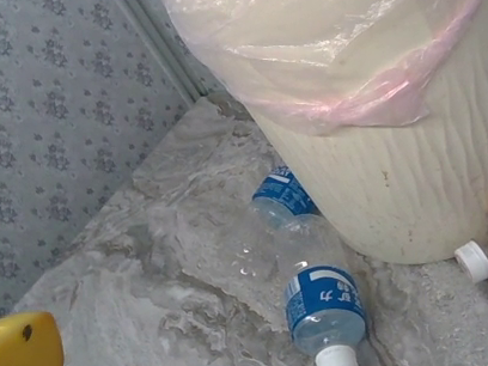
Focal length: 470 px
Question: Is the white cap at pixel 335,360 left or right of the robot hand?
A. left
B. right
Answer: B

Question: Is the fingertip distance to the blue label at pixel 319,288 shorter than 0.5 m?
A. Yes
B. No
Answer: A

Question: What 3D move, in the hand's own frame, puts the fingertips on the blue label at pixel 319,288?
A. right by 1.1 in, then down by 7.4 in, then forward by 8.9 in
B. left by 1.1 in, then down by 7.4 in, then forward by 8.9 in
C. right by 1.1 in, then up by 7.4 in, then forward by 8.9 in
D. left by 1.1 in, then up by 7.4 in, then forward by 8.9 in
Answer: A

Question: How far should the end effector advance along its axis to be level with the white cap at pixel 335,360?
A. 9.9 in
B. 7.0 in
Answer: B

